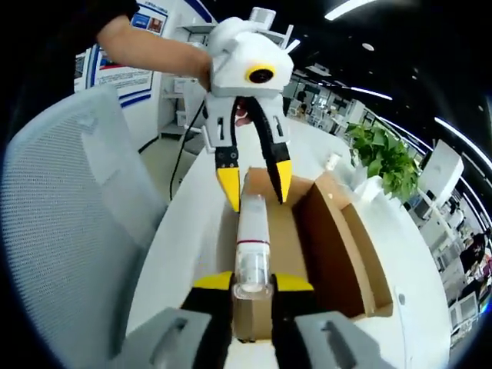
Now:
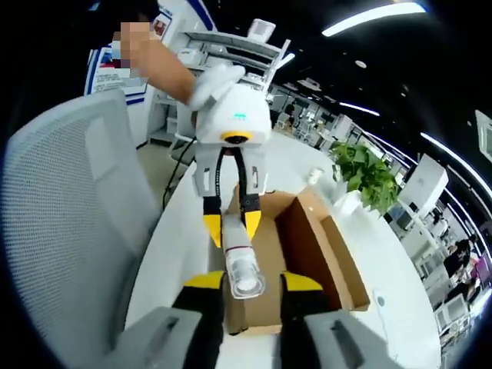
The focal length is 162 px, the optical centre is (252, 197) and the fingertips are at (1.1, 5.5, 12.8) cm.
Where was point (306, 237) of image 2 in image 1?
[326, 228]
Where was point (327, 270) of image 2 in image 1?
[350, 266]
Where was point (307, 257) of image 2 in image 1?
[328, 250]
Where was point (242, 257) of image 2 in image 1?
[253, 253]
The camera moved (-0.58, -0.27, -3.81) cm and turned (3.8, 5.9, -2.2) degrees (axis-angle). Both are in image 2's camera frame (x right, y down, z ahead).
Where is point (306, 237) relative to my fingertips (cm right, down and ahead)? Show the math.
Same point in image 1: (326, 228)
Lens distortion: small
Without the rotation = (326, 228) rotated by (-3.8, -5.9, 2.2) degrees = (306, 240)
Disparity in y = 240 - 237 = 3 px, too small to triangulate
Depth ~ 31.9 cm
Right of the camera ~ 11.2 cm
Down from the camera ~ 8.4 cm
Offset = (right, down, depth) - fingertips = (11.2, 8.4, 31.9) - (1.1, 5.5, 12.8) = (10.1, 2.9, 19.1) cm
Is that point where the fingertips would close? no
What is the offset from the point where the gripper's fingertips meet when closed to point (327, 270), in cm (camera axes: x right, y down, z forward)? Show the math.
Same point in image 1: (350, 266)
Lens distortion: too large to triangulate
Depth ~ 23.5 cm
Right of the camera ~ 12.8 cm
Down from the camera ~ 12.5 cm
Offset = (right, down, depth) - fingertips = (12.8, 12.5, 23.5) - (1.1, 5.5, 12.8) = (11.7, 7.0, 10.7) cm
Is that point where the fingertips would close? no
